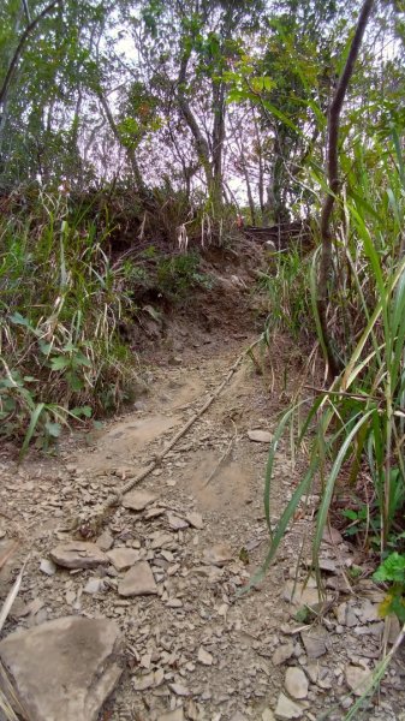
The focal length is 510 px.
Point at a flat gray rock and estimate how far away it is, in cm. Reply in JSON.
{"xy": [78, 555], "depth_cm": 204.8}
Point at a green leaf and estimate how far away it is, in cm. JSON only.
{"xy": [31, 427], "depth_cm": 251.3}
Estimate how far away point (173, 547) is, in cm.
212.5
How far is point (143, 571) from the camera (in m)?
2.028
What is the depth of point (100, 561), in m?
2.039
